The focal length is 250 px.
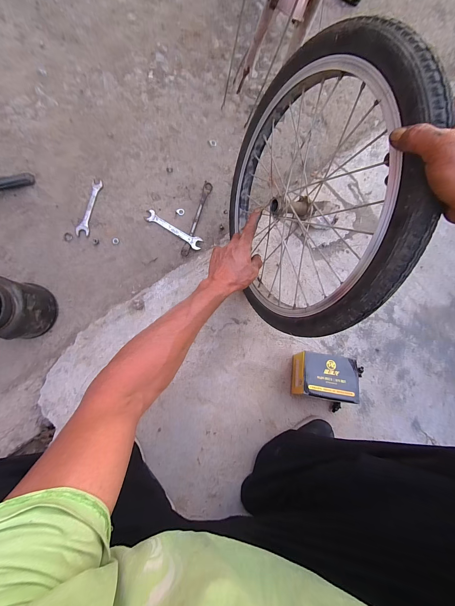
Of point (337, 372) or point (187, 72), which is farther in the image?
point (187, 72)

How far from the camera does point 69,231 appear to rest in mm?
666

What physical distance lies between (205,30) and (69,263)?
82.5 cm

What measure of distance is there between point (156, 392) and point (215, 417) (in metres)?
0.301

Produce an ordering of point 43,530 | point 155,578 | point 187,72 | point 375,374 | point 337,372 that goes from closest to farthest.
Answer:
point 43,530, point 155,578, point 337,372, point 375,374, point 187,72

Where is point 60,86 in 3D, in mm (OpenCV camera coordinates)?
(-466, -603, 686)

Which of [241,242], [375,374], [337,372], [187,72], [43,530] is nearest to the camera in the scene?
[43,530]

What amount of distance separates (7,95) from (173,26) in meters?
0.519

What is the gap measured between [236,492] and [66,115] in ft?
3.525

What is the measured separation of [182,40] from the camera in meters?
0.749

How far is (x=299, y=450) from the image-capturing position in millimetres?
472

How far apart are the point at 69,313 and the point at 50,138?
48.7cm

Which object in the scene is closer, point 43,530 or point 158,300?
point 43,530

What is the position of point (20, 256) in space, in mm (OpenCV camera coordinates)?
(-540, -123, 644)

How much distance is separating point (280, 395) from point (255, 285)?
0.284 m

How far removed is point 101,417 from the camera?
0.276m

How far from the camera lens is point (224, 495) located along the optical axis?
57.2 centimetres

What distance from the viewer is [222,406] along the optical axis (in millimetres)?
605

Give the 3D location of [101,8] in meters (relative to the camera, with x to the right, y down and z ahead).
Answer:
(-0.367, -0.857, 0.714)

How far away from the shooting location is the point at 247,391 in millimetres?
619

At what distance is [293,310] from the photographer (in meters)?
0.473

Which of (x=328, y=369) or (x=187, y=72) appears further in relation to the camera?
(x=187, y=72)

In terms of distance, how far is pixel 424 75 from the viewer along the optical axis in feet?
0.831
